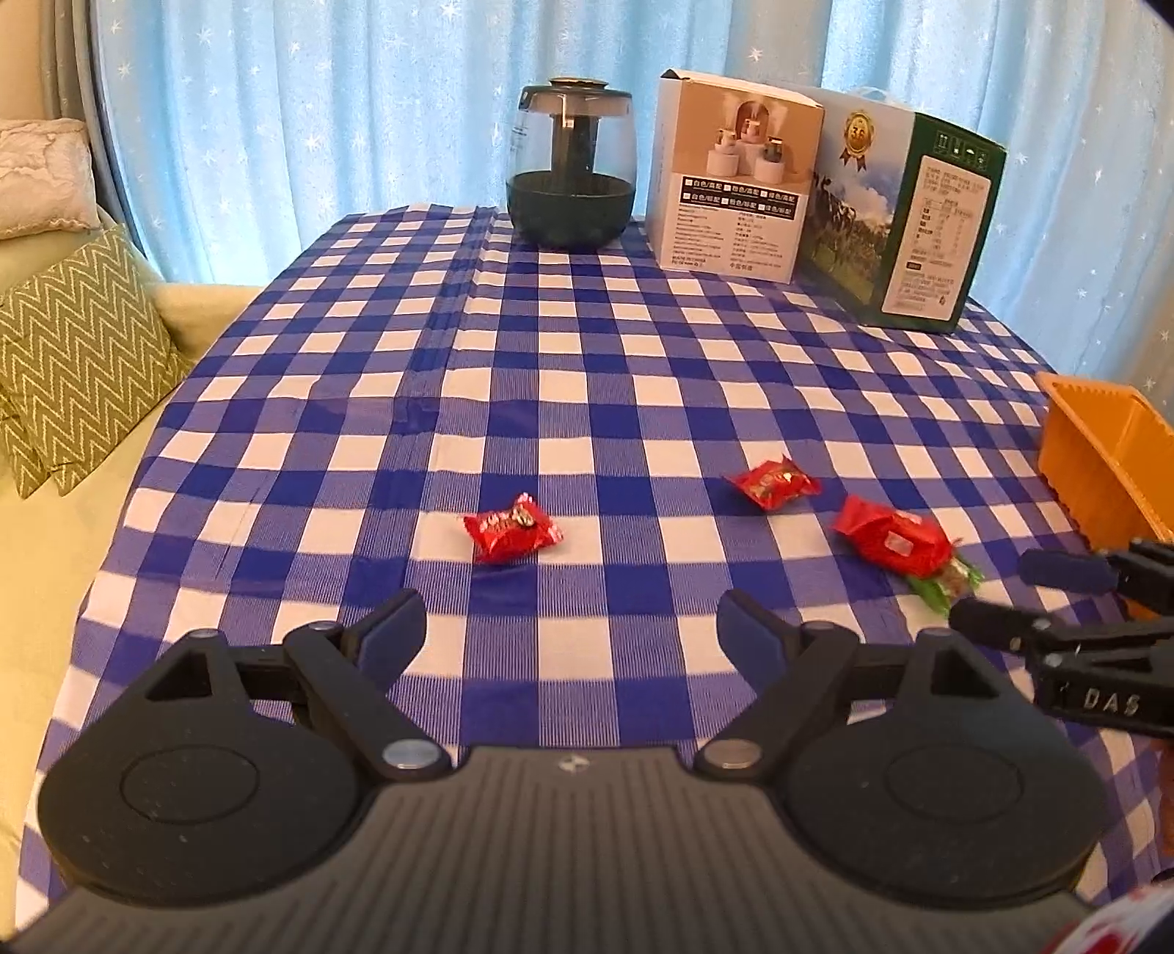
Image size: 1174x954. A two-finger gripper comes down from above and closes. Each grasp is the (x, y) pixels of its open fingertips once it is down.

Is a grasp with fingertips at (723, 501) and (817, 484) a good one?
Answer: Yes

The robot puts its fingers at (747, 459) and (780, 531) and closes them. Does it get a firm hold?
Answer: Yes

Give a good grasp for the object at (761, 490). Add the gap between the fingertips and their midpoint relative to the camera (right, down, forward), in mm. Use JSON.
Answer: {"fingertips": [[753, 454], [792, 536]], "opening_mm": 57, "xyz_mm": [101, 14, 264]}

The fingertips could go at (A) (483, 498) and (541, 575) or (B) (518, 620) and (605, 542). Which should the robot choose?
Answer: A

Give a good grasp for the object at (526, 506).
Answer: [[452, 569], [564, 503]]

